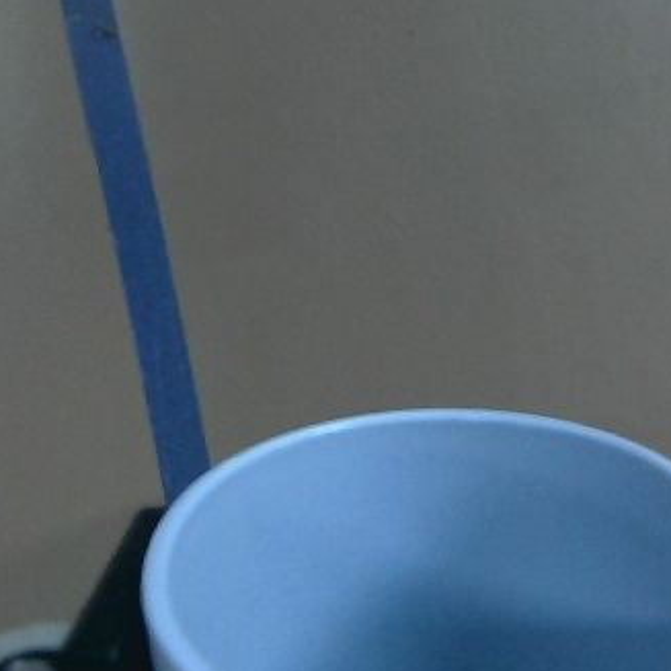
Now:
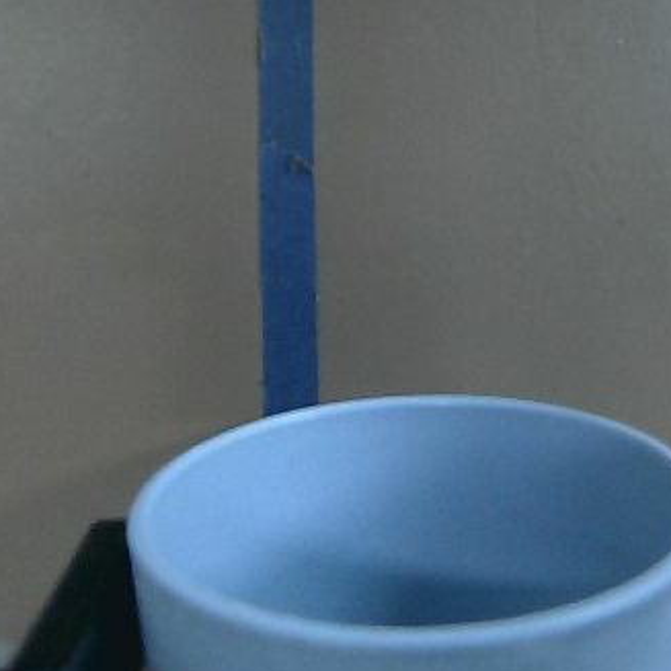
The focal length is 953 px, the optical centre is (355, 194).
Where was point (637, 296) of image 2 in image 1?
[438, 93]
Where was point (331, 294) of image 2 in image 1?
[157, 139]
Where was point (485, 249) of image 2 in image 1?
[290, 75]
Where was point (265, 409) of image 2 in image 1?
[118, 251]
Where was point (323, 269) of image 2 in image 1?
[145, 119]
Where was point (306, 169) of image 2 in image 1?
[112, 33]
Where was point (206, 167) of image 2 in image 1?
[20, 47]
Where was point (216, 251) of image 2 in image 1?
[45, 120]
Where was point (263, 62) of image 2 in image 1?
out of view
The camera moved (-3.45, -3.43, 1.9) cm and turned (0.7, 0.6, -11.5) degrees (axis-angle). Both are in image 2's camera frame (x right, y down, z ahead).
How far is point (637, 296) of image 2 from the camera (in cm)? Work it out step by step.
Match in image 1: (438, 93)
Lens distortion: small
Without the rotation = (438, 93) rotated by (-0.7, -0.6, 11.5) degrees = (445, 122)
Parallax in x = 445 - 637 = -192 px
Pixels from centre = 445 - 355 = 90 px
Depth = (focal length * move right - pixels from centre * move ahead) / parallax = (953 * (-3.45) - 90 * 1.9) / (-192) = (-3287.85 - 171) / (-192) = -3458.85 / (-192) = 18.0 cm
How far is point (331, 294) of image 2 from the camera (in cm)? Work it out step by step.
Match in image 1: (157, 139)
Lens distortion: small
Without the rotation = (157, 139) rotated by (-0.7, -0.6, 11.5) degrees = (161, 111)
Parallax in y = 111 - 294 = -183 px
Pixels from centre = 111 - 194 = -83 px
Depth = (focal length * move down - pixels from centre * move ahead) / parallax = (953 * (-3.43) - (-83) * 1.9) / (-183) = (-3268.79 - (-157.7)) / (-183) = -3111.09 / (-183) = 17.0 cm
